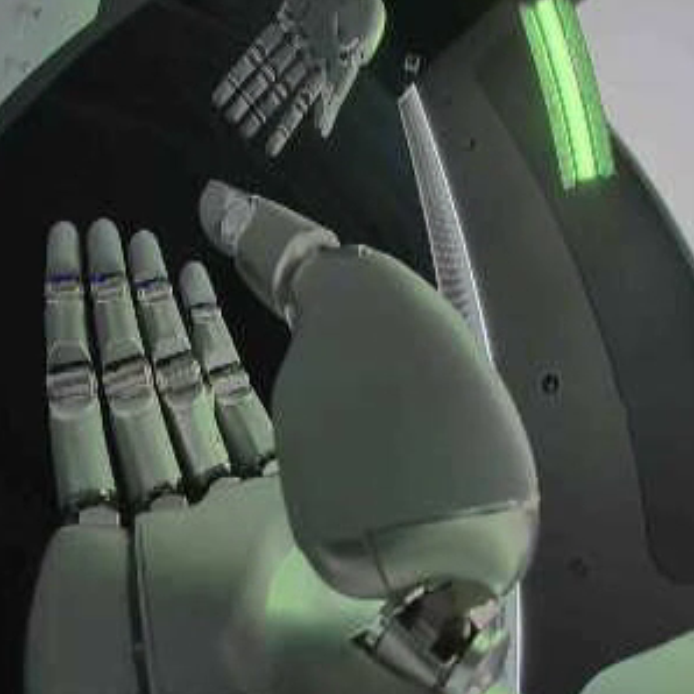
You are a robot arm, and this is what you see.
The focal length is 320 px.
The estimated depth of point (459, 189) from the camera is 77.6 inches.
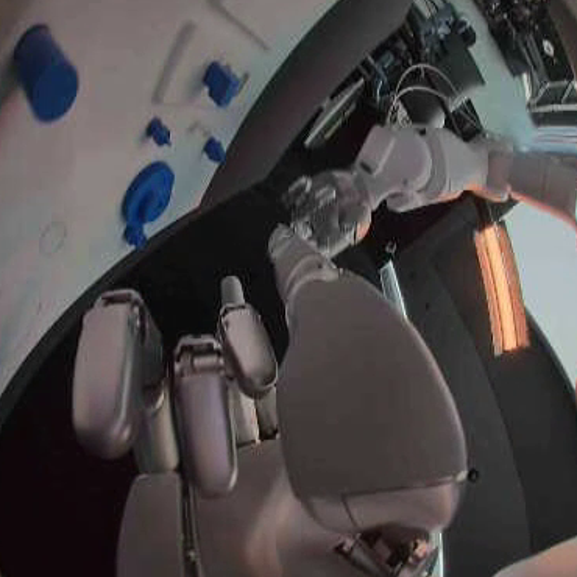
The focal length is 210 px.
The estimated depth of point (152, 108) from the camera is 4.6 inches.
